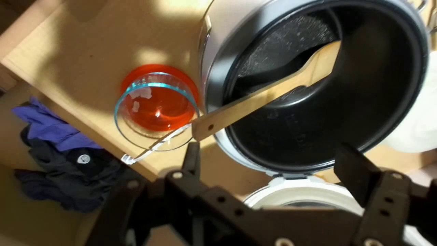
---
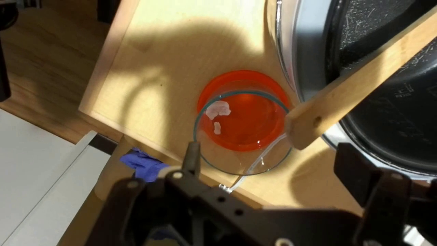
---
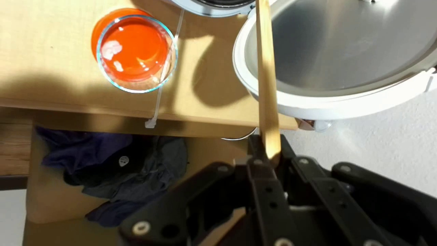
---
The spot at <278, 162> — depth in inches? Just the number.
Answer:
6
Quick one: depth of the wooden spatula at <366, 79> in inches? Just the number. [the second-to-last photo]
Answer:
7
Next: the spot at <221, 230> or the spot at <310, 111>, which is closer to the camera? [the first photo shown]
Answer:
spot at <221, 230>
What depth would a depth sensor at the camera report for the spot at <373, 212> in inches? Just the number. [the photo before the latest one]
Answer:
3
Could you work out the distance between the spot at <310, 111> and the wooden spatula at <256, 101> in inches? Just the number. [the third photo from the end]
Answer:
7
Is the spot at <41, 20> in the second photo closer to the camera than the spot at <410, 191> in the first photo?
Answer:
Nope
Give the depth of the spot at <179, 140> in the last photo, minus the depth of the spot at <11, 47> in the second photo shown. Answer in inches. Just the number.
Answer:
-9
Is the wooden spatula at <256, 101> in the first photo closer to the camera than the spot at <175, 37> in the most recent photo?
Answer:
Yep
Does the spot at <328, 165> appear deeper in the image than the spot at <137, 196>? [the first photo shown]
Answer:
Yep
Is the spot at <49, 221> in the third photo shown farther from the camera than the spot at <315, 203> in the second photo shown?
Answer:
Yep
